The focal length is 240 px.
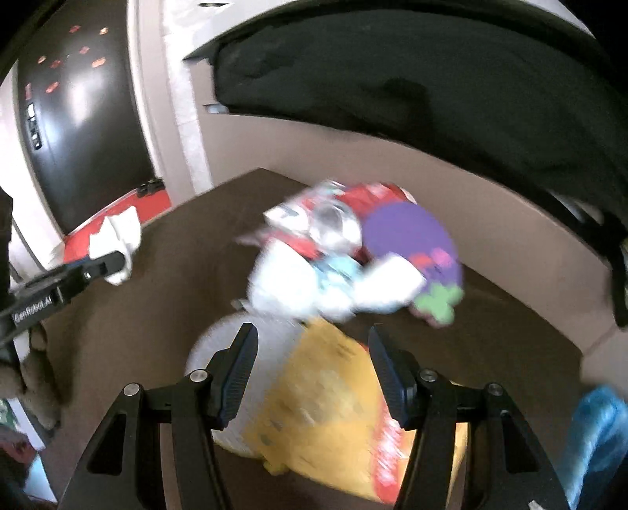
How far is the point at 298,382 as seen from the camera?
0.456 feet

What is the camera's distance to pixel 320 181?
0.350 metres

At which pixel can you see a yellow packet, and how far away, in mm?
(333, 416), 129 mm

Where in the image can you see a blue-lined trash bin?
[596,435]

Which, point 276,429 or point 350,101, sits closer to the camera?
point 276,429

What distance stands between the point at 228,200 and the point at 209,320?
208 millimetres

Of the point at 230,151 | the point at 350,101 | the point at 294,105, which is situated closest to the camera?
the point at 350,101

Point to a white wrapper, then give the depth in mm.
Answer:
(314, 282), 186 mm

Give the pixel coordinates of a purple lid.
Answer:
(411, 239)

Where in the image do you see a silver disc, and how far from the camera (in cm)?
[273,353], 15.5 cm

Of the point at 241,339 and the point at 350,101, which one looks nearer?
the point at 241,339

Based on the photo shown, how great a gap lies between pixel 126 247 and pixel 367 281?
0.680 ft

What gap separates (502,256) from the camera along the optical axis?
19.6 centimetres

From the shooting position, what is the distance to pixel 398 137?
8.57 inches

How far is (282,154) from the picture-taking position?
1.242 ft

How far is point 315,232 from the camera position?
0.242m

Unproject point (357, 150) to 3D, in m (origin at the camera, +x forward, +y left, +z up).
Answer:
(0.271, -0.056, 0.143)

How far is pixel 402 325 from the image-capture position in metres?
0.188

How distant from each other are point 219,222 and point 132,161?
1886 millimetres

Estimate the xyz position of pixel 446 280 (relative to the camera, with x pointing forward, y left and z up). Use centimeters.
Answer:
(17.0, -10.6, -1.1)

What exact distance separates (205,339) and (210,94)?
559mm

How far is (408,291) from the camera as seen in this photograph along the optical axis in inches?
6.21
